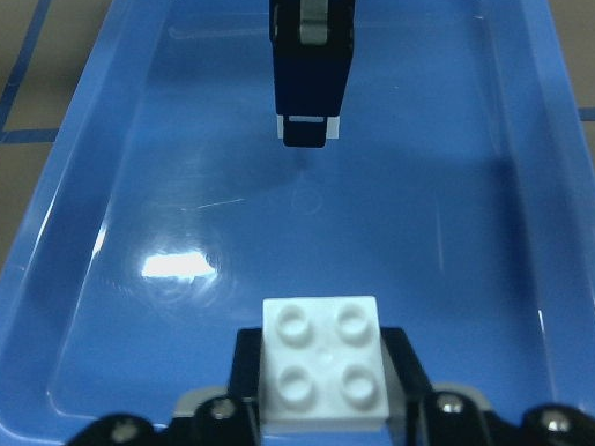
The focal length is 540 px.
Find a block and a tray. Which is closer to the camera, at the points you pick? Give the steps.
Block: at (322, 385), depth ≈ 14.0 cm
Tray: at (452, 206), depth ≈ 27.4 cm
Comparison: 14.0 < 27.4
Closer to the camera: block
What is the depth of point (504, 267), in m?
0.253
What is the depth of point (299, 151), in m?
0.302
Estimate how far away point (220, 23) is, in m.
0.368
